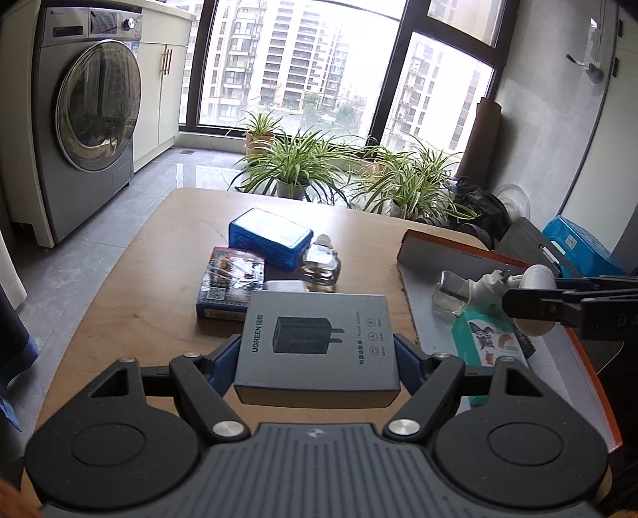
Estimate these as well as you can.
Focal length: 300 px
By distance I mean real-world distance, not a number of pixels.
Distance (the point at <310, 35>, the point at <227, 297>) = 182 cm.
the point at <310, 35> range from camera = 137 cm.
the point at <223, 132> z distance from camera = 169 cm.
Euclidean the point at <121, 119>–the point at <330, 310> = 122 cm.
